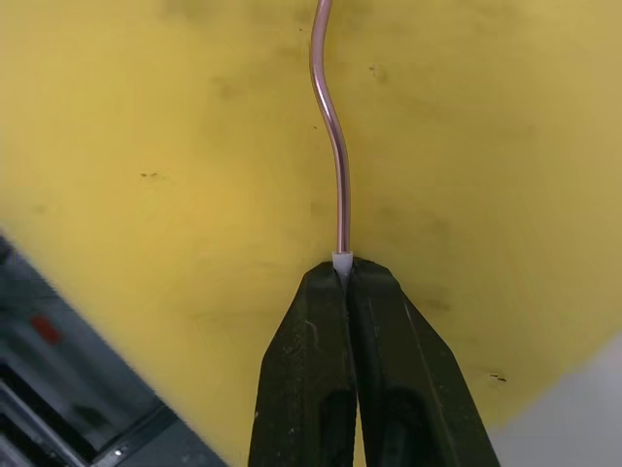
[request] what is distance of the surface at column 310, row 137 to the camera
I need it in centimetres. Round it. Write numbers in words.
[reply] Ten centimetres
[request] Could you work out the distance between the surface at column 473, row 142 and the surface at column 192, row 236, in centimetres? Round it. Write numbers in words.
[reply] Eight centimetres
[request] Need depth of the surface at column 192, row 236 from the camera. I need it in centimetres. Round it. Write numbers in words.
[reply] Ten centimetres
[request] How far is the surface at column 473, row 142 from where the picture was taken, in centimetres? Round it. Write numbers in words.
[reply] Ten centimetres
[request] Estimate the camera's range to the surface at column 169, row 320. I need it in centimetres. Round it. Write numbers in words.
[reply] Ten centimetres
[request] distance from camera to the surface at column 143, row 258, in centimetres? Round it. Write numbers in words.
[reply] Ten centimetres
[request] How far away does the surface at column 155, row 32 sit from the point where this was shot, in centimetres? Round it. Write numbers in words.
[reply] Ten centimetres
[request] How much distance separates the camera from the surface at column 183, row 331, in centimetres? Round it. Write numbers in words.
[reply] Eleven centimetres
